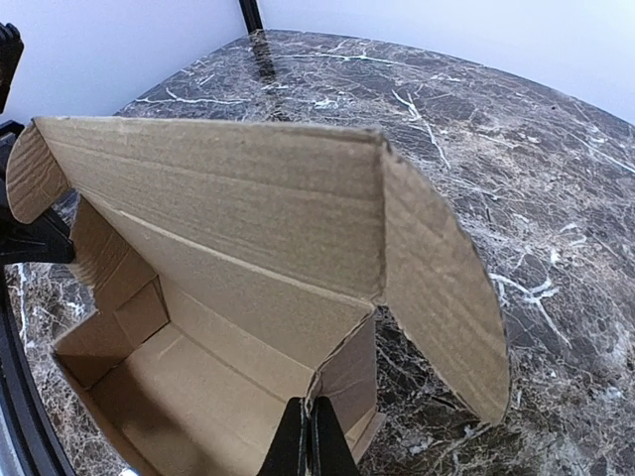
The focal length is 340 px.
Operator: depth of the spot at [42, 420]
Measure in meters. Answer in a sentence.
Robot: In camera coordinates, the spot at [42, 420] has a depth of 0.205 m.
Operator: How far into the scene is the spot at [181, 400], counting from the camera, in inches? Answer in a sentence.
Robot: The distance between the lens and the spot at [181, 400] is 8.0 in.
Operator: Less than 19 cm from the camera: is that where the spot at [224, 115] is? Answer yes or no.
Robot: No
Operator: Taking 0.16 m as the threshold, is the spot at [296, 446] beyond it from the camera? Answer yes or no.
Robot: No
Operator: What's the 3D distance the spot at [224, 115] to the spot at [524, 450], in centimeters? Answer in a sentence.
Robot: As the crow flies, the spot at [224, 115] to the spot at [524, 450] is 49.0 cm.
